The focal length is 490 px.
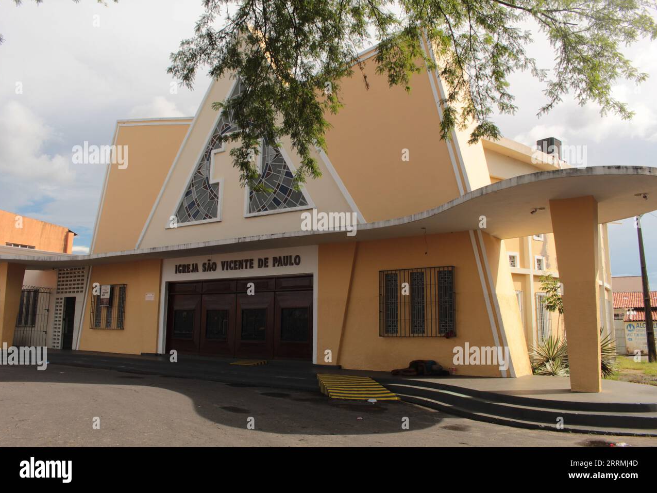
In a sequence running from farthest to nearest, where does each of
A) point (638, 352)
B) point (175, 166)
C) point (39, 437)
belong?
point (638, 352), point (175, 166), point (39, 437)

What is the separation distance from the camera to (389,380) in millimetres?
10265

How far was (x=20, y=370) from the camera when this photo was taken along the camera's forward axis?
12847 millimetres

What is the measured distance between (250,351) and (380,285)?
4905 mm

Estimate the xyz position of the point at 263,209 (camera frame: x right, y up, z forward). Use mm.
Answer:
(-1970, 1123, 14696)

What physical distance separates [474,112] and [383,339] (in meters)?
5.79

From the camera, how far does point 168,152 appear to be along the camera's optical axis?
17.7 m

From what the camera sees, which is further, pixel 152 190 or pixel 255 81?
pixel 152 190

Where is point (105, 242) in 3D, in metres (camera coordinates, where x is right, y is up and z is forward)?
(-8.59, 0.15, 18.85)

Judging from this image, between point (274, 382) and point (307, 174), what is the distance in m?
5.87

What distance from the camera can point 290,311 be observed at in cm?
1388

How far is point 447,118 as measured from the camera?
8796 millimetres

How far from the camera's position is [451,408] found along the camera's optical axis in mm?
8163

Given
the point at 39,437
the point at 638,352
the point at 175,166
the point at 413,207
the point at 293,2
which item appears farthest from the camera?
the point at 638,352

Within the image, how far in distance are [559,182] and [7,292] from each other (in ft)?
61.3

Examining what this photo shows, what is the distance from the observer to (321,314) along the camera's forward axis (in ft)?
42.5

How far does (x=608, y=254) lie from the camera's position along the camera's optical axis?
82.1 feet

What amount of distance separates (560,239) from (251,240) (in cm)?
764

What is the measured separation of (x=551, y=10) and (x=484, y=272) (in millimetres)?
5299

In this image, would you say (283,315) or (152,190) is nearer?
(283,315)

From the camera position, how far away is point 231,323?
597 inches

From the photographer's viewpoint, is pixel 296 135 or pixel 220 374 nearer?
pixel 296 135

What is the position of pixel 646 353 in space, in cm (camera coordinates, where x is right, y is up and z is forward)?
(1581, -531, 2424)
